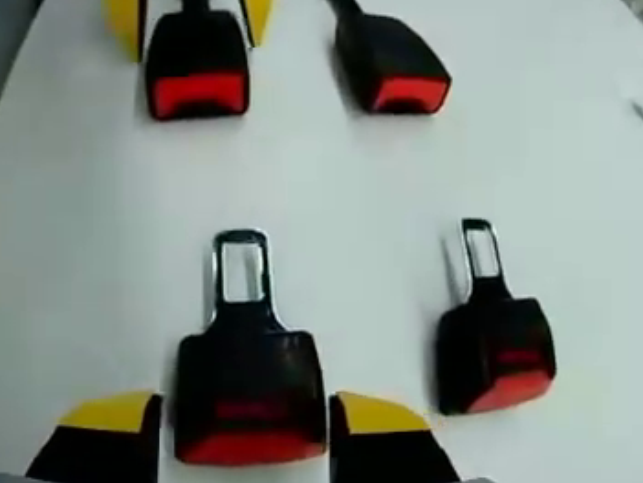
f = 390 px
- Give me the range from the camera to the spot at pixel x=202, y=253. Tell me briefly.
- I'd say 0.161 m.
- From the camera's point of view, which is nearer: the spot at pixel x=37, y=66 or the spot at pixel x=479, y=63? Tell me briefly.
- The spot at pixel x=37, y=66 is closest.
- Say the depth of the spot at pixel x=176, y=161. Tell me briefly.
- It's 0.175 m away.
